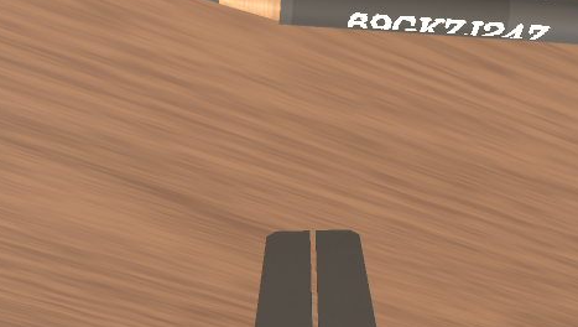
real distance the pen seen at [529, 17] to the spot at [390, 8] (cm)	2.7
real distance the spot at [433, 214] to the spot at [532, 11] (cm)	5.8
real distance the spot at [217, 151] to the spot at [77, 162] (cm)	3.3
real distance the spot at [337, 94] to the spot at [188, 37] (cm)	3.5
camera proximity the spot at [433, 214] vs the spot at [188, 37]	spot at [188, 37]
